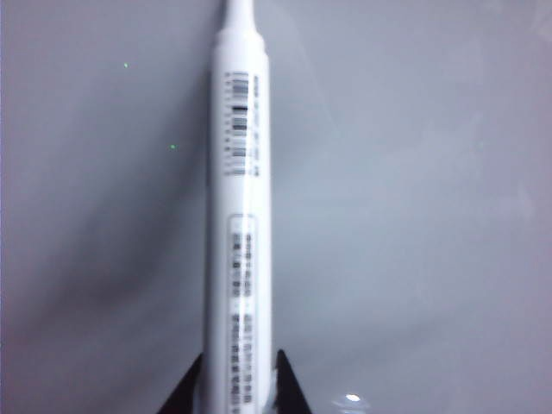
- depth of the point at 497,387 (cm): 17.7
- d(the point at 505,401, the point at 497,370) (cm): 1.5
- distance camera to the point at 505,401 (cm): 17.7
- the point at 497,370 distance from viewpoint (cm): 17.8
